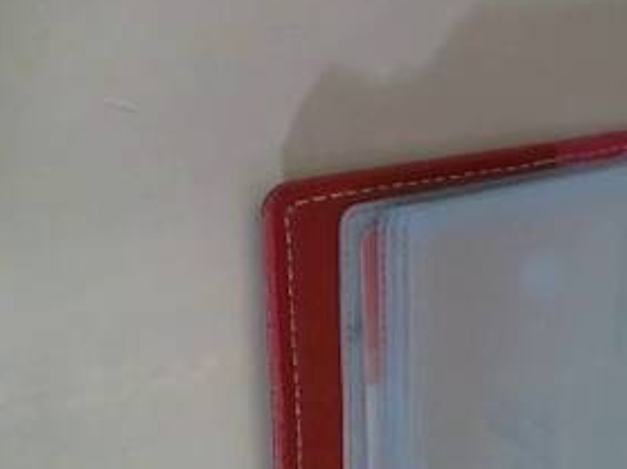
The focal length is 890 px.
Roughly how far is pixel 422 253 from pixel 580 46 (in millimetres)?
52

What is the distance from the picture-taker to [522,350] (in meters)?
0.158

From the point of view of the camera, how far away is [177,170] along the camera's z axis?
133 mm

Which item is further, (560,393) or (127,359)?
(560,393)

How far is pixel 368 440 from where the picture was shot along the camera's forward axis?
0.500ft

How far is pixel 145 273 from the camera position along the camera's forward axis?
135mm

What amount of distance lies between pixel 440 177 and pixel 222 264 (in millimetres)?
40

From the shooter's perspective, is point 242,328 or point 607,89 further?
point 607,89

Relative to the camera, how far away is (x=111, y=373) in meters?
0.137

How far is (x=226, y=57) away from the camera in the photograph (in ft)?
0.432

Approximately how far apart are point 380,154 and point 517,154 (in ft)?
0.090

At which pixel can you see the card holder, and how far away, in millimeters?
(573, 339), 163 millimeters

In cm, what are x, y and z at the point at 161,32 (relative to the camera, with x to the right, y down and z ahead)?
(-2.2, -2.9, 12.6)

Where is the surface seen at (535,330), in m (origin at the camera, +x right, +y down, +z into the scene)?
(0.039, 0.017, 0.158)

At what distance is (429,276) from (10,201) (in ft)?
0.218

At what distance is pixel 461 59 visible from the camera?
150mm

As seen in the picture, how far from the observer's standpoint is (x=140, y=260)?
13.4cm
